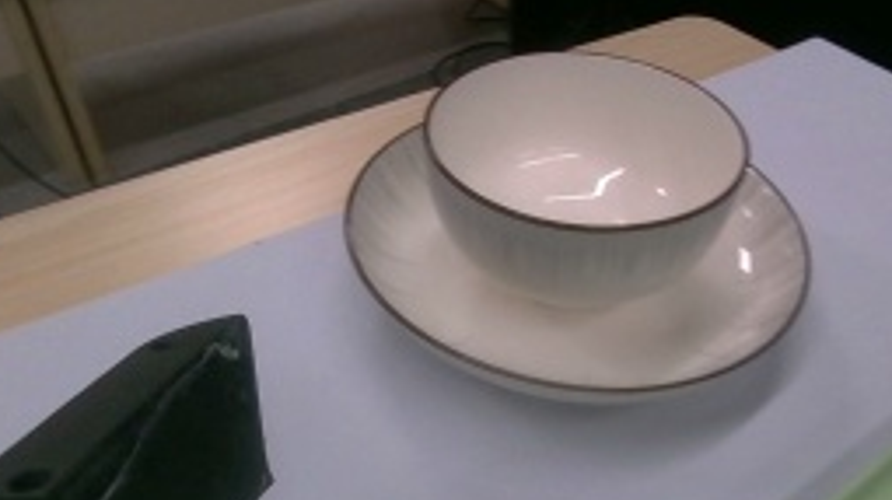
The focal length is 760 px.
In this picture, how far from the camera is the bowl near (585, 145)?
31.8 centimetres from the camera.
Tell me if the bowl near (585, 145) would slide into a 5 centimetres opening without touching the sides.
no
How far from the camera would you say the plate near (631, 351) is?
About 28.3 centimetres.
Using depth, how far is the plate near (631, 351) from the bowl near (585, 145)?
About 9.2 centimetres apart.
